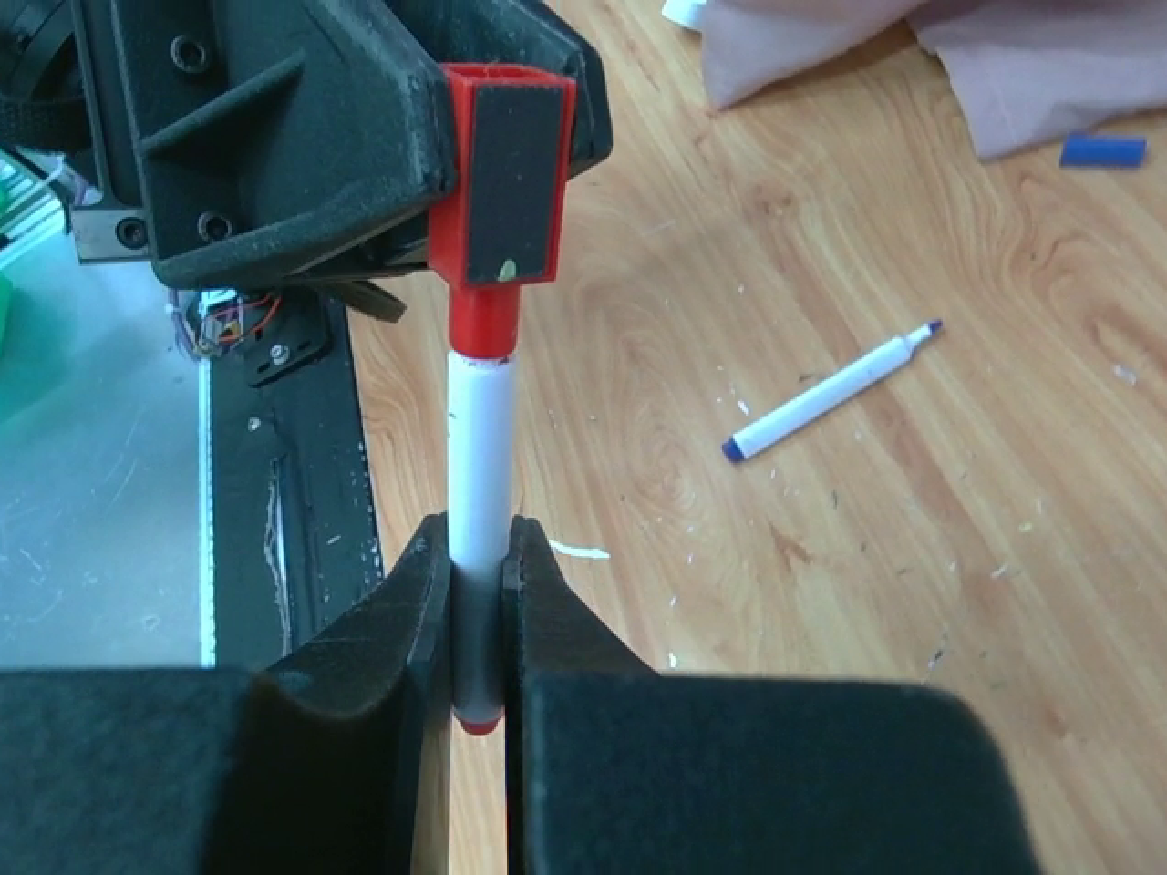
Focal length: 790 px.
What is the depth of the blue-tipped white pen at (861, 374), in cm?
35.1
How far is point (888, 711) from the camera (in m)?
0.032
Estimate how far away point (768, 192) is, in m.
0.431
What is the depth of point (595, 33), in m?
0.557
